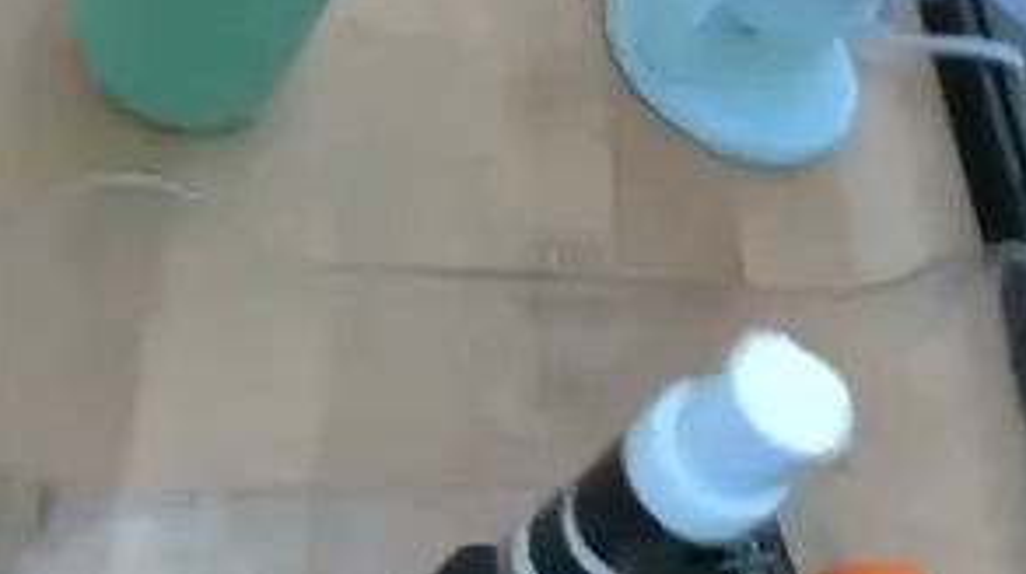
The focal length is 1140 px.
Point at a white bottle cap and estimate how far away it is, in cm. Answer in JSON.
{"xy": [758, 421], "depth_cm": 21.1}
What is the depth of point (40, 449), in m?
0.267
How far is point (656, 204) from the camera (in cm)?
37.9
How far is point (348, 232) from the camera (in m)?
0.329
